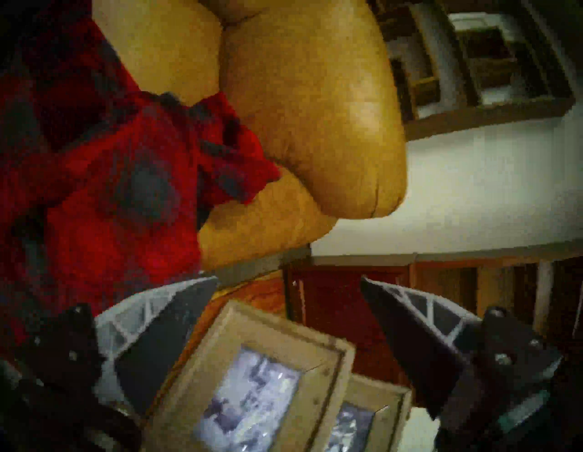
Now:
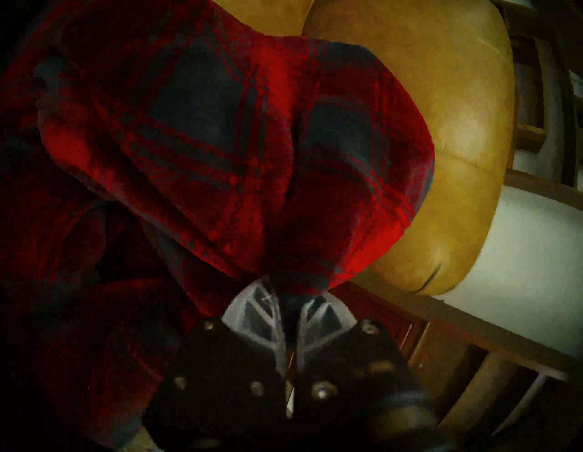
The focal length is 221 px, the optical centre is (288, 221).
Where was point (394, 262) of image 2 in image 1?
[345, 193]
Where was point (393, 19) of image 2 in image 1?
[280, 29]
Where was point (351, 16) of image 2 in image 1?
[250, 37]
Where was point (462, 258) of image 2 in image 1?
[392, 168]
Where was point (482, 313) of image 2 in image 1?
[454, 246]
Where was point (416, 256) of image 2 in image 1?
[358, 179]
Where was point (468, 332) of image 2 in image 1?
[448, 261]
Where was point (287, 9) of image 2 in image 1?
[204, 42]
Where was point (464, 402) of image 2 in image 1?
hidden
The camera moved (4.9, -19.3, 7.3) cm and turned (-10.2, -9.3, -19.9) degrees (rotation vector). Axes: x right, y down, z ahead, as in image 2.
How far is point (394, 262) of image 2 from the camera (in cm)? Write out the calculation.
Match in image 1: (345, 193)
Lens distortion: small
Corrected for the turn = (345, 193) rotated by (10.2, 9.3, 19.9) degrees = (401, 179)
Disparity in y = 179 - 262 = -83 px
Pixels from centre = 179 - 221 = -42 px
Depth = (focal length * move down - pixels from centre * move ahead) / disparity = (221 * (-19.3) - (-42) * 7.3) / (-83) = (-4265.3 - (-306.6)) / (-83) = -3958.7 / (-83) = 47.7 cm
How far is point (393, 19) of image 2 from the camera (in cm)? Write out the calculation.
Match in image 1: (280, 29)
Lens distortion: too large to triangulate
Estimated depth ≈ 37.8 cm
